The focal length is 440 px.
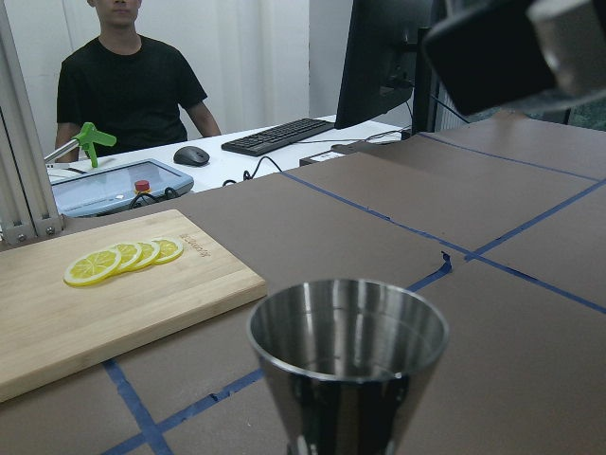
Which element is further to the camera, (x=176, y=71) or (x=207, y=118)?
(x=207, y=118)

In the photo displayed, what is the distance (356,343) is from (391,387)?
0.153 ft

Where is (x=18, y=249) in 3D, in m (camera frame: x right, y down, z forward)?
(-0.331, 0.023, 0.509)

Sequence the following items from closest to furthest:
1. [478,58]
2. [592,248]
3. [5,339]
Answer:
[478,58] < [5,339] < [592,248]

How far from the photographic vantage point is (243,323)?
41.3 cm

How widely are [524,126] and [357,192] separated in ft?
2.21

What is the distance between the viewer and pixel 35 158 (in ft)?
1.75

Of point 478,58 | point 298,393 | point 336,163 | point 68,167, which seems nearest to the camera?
point 478,58

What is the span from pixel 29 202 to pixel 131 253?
175mm

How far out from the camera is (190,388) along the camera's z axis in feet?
1.12

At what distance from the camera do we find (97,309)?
15.94 inches

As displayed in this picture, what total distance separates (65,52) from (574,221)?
2363mm

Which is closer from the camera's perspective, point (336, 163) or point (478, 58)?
point (478, 58)

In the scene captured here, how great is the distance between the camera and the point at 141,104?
1666mm

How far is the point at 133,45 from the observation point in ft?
5.36

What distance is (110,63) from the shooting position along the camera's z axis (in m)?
1.60

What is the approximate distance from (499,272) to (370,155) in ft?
1.53

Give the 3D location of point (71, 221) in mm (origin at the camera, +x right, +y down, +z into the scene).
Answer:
(-315, -12, 596)

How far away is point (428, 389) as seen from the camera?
1.115ft

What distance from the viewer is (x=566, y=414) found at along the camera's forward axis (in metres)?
0.32

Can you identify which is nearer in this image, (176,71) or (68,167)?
(68,167)

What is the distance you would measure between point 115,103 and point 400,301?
1711mm

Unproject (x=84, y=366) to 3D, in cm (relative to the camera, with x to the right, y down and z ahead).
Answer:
(-17.8, 11.1, 35.7)
